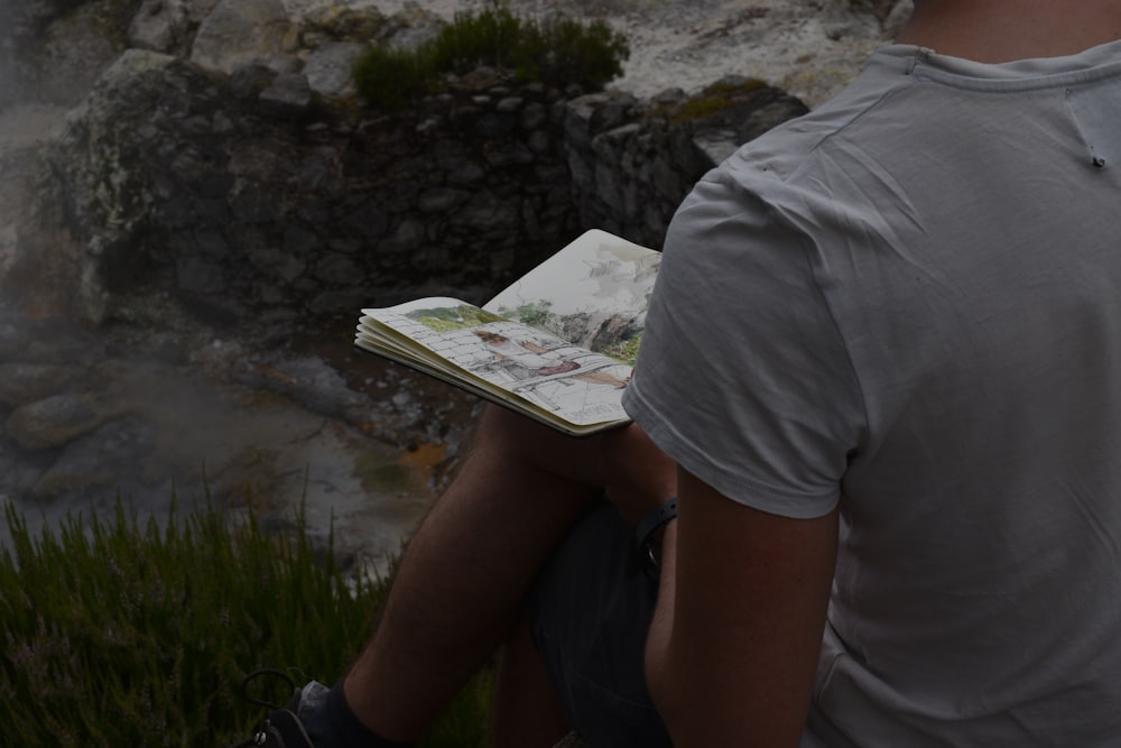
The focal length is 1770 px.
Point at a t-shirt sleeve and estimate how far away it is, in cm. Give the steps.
Position in the image: (748, 357)
Endpoints: (707, 178), (785, 515)
Apparent span = sqrt((785 - 707)**2 + (515 - 178)**2) = 346 px
Real span ~ 18.8 cm
Distance = focal length * real span / apparent span = 1770 * 18.8 / 346 = 96.2 cm
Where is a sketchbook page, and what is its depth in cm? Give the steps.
Position in the image: (507, 357)
Endpoints: (363, 310), (621, 399)
Apparent span = sqrt((621 - 363)**2 + (399 - 310)**2) = 273 px
Real span ~ 19.4 cm
Distance = focal length * real span / apparent span = 1770 * 19.4 / 273 = 125.8 cm
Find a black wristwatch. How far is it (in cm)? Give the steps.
Position in the image: (654, 536)
Endpoints: (647, 574), (669, 499)
Apparent span = sqrt((669 - 647)**2 + (574 - 499)**2) = 78 px
Real span ~ 5.3 cm
Distance = focal length * real span / apparent span = 1770 * 5.3 / 78 = 120.3 cm
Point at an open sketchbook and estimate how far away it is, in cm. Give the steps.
Position in the image: (536, 334)
Endpoints: (354, 343), (644, 319)
Apparent span = sqrt((644 - 354)**2 + (343 - 319)**2) = 291 px
Real span ~ 21.5 cm
Distance = focal length * real span / apparent span = 1770 * 21.5 / 291 = 130.8 cm
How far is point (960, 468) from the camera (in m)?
0.989
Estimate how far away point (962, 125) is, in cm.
95.2
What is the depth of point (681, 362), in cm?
98.0
